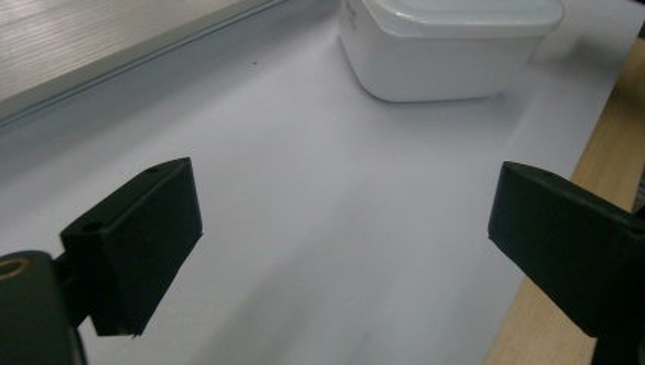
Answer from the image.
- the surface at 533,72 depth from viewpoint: 0.269 metres
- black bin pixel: Can't see any black bin
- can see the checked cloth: No
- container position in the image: 448,46
